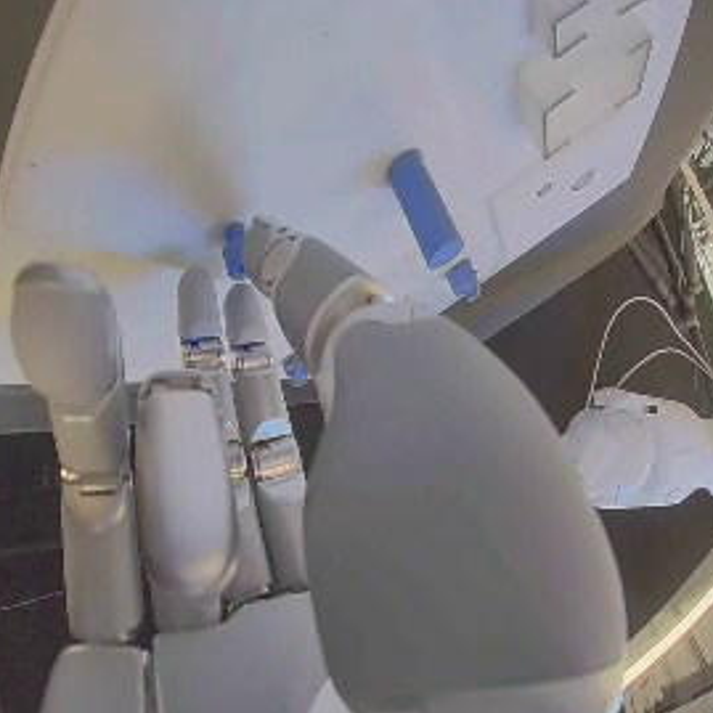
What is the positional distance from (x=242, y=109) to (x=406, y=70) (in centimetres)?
6.0

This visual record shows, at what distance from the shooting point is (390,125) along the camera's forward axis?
5.38 inches

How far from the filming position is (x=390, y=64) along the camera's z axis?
4.37 inches

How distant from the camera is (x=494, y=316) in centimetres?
60.3

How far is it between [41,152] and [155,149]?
0.036m

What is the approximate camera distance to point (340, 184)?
155 millimetres

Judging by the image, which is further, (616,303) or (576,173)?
(616,303)

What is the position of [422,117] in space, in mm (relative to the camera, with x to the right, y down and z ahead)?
(29, -82, 140)

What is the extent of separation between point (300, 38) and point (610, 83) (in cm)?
15.0

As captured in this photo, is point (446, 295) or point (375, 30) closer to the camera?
point (375, 30)

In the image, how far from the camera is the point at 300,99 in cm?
10.9

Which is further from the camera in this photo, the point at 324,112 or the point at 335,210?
the point at 335,210

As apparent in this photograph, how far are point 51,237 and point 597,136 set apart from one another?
12.27 inches

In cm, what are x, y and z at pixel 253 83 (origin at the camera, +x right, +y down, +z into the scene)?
(-3.1, -6.8, 9.6)

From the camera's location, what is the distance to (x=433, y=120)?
0.471ft

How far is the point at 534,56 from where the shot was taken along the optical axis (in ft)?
0.419

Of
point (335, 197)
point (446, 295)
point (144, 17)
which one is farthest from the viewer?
point (446, 295)

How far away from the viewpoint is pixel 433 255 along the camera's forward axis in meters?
0.129

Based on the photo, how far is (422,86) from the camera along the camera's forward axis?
0.409 ft

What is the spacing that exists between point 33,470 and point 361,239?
2.535 feet

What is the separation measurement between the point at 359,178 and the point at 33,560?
2.694 ft

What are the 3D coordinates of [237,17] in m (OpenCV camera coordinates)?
(-0.031, -0.073, 0.076)

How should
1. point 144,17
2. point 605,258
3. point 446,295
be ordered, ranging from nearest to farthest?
point 144,17
point 446,295
point 605,258
